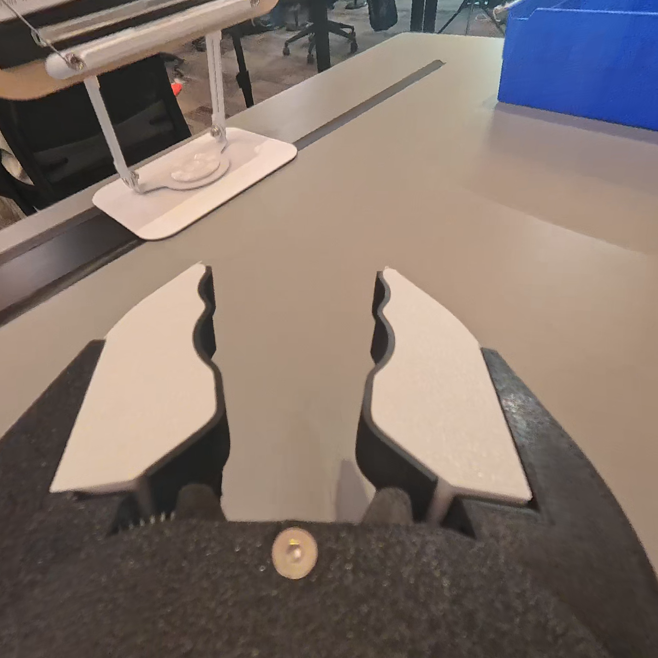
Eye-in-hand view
the bare grey table @ [454, 286] range from camera	29.3 cm
direct distance pixel [209, 249]–pixel [24, 464]	30.9 cm
pixel [640, 240] z distance from camera	30.8 cm
depth to pixel [170, 327]	9.1 cm
3D dist the bare grey table @ [454, 286] to pixel [170, 327]	24.6 cm
pixel [24, 20] depth estimate	21.7 cm
